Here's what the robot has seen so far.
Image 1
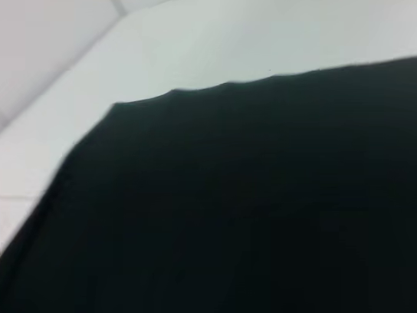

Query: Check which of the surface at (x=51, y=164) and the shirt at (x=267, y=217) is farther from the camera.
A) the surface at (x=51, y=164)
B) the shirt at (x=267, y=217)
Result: A
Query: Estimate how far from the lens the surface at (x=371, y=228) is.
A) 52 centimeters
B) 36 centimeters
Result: B
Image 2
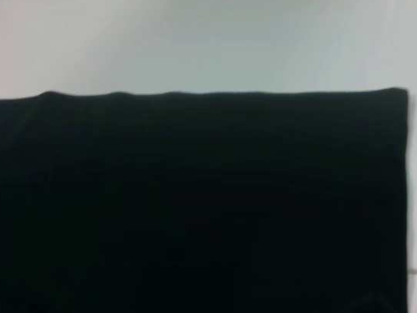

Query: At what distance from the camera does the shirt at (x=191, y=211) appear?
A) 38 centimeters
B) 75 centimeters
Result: A
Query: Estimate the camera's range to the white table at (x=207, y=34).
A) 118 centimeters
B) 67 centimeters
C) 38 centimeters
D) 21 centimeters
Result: B
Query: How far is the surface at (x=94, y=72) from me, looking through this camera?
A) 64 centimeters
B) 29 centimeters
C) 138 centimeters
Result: A
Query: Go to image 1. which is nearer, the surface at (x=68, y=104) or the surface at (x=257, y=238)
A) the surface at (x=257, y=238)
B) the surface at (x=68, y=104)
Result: A
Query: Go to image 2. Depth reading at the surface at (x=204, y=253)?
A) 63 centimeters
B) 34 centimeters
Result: B
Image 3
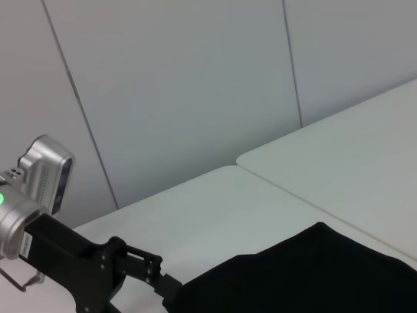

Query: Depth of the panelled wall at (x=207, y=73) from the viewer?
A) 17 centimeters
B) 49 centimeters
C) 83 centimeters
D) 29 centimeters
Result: C
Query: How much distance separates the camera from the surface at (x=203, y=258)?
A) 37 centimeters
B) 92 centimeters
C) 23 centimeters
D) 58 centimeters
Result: D
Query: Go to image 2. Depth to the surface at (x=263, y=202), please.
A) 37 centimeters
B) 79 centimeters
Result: A
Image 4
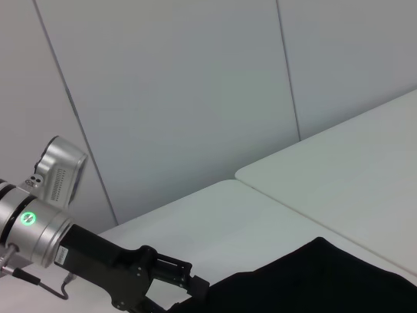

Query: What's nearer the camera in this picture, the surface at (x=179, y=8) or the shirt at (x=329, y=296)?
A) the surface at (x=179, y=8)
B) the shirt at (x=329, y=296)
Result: B
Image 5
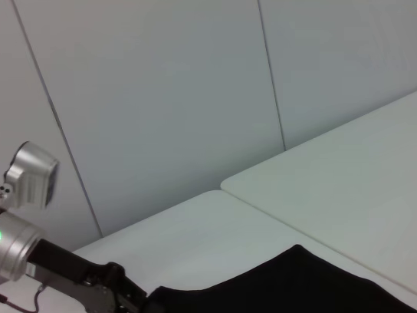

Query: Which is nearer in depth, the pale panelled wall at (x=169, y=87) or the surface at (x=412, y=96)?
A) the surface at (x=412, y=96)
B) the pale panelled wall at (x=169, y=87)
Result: B
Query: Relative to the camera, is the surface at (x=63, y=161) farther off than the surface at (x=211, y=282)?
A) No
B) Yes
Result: B
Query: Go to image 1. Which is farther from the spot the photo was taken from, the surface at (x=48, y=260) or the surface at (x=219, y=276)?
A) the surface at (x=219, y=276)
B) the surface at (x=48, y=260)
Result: B
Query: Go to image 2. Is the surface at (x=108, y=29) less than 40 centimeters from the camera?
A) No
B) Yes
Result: A
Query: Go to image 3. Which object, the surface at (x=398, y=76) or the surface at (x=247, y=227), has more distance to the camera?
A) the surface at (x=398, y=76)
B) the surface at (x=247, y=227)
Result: A
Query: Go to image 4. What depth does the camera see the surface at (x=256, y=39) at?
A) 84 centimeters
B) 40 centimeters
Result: A
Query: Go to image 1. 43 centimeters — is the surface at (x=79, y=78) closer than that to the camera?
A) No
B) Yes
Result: A
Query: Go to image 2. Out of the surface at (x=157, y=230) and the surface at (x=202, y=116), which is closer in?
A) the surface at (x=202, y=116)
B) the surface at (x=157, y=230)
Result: B
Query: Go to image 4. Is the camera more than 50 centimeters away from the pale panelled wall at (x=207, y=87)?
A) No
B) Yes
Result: B
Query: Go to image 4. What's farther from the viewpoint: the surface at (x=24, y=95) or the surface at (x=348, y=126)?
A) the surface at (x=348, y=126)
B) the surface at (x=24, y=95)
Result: A
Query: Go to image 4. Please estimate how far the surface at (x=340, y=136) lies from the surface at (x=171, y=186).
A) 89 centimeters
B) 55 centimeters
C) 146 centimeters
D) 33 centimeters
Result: D
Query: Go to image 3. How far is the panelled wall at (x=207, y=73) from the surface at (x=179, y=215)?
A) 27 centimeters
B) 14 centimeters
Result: A
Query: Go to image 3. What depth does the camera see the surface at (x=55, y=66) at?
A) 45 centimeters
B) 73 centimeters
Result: B
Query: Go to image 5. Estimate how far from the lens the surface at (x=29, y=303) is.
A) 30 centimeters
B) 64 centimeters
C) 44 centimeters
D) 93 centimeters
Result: B
